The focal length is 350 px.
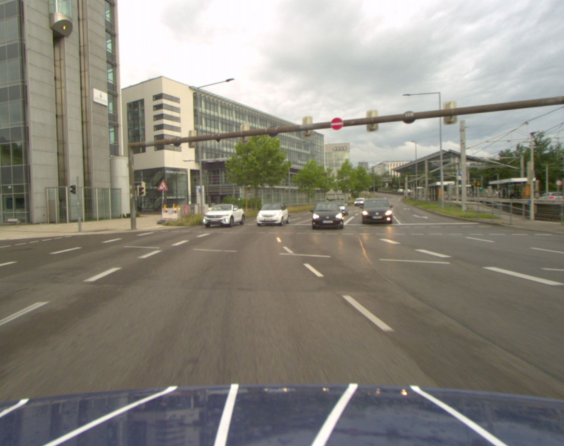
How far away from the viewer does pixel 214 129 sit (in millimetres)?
68958

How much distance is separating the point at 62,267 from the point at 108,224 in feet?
58.1

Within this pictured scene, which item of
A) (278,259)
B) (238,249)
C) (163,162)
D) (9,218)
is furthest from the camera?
(163,162)

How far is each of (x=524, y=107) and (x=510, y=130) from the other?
611 inches

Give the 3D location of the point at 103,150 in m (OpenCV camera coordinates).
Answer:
(-18.33, -7.37, 33.31)

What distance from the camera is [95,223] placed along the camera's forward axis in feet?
84.0

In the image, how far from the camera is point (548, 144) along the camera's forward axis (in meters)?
82.9

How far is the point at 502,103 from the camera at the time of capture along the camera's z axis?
614 inches

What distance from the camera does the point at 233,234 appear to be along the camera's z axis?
58.3 feet

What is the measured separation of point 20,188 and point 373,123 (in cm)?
3212

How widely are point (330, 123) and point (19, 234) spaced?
18773 mm

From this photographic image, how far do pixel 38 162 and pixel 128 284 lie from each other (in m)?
25.9

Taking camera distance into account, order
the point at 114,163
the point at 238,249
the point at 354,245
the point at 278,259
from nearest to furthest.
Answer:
the point at 278,259, the point at 238,249, the point at 354,245, the point at 114,163

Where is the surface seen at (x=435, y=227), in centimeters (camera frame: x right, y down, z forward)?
(769, 17, 1933)

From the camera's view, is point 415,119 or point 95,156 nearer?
point 415,119

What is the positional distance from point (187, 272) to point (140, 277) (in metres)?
1.10

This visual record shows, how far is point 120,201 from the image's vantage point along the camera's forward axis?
121ft

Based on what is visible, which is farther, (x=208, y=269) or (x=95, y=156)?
(x=95, y=156)

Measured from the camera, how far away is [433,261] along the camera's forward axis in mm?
9663

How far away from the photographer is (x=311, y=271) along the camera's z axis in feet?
27.7

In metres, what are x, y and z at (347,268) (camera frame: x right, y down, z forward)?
(1.47, 1.09, 8.76)

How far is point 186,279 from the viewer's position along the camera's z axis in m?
7.67

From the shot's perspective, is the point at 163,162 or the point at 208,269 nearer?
the point at 208,269
